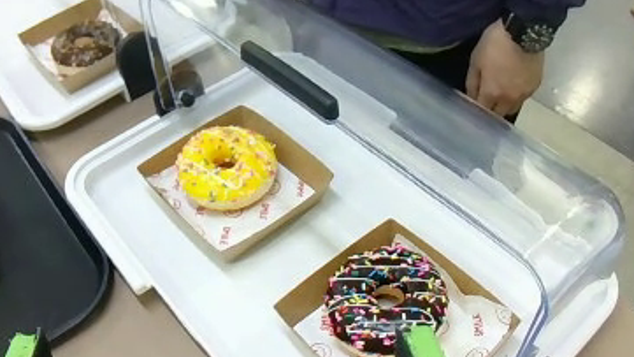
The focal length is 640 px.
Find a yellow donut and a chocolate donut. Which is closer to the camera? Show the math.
Yellow donut: at (225, 164), depth ~ 60.0 cm
Chocolate donut: at (397, 275), depth ~ 47.1 cm
Compare the depths: 47.1 < 60.0
Closer: chocolate donut
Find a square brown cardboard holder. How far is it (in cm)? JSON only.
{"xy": [292, 155], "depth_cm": 60.0}
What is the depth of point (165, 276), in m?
0.540
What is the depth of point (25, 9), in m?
0.915
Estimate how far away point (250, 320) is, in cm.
50.0
